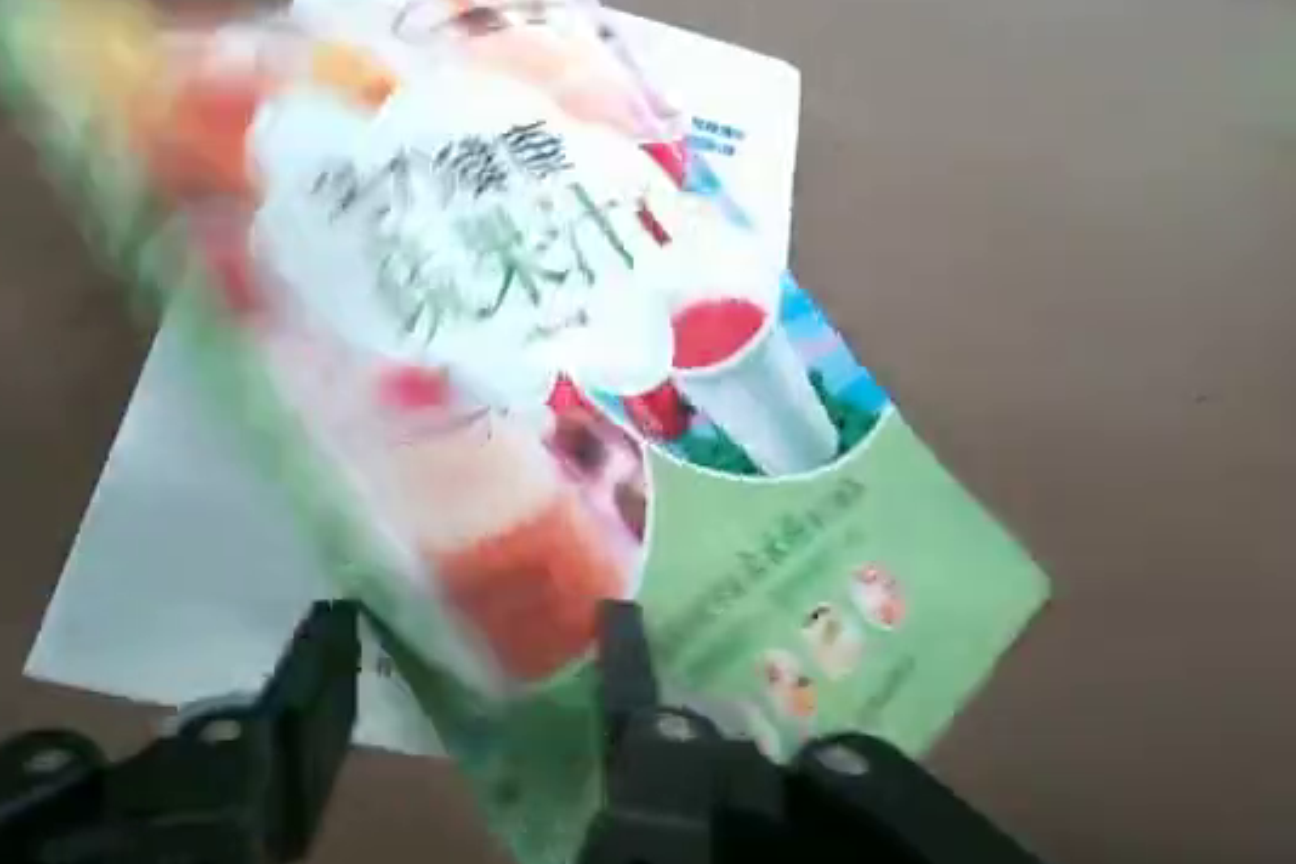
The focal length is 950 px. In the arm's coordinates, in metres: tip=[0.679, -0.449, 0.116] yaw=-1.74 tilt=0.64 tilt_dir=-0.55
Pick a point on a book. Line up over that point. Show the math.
Book: at (527, 598)
Going straight down, the gripper lands at: (436, 678)
Offset right in the image ≈ 0.020 m
Offset up in the image ≈ 0.019 m
Image right, in the arm's axes = (cos(yaw), sin(yaw)) = (cos(-1.74), sin(-1.74)) = (-0.168, -0.986)
Image up, in the arm's axes = (-sin(yaw), cos(yaw)) = (0.986, -0.168)
Move = offset right × image right + offset up × image up = 0.020 × (-0.168, -0.986) + 0.019 × (0.986, -0.168) = (0.015, -0.023) m
Target = tip + move = (0.679, -0.449) + (0.015, -0.023) = (0.694, -0.472) m
Distance to move = √(0.015² + (-0.023)²) = 0.027 m
Lined up before moving (within 0.02 m)? 0.027 ≥ 0.02, so no
